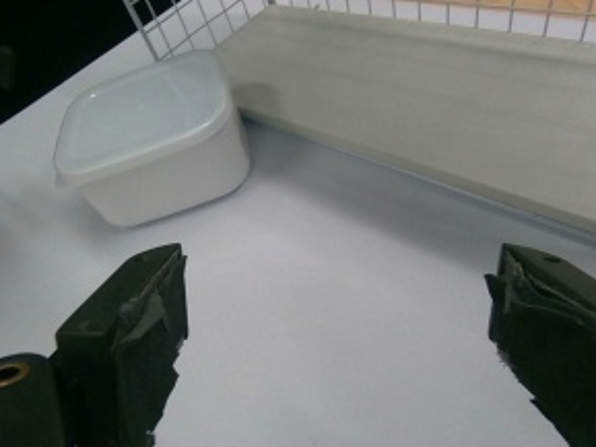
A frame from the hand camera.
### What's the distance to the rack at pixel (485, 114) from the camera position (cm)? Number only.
28.9

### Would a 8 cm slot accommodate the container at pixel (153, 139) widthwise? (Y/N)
N

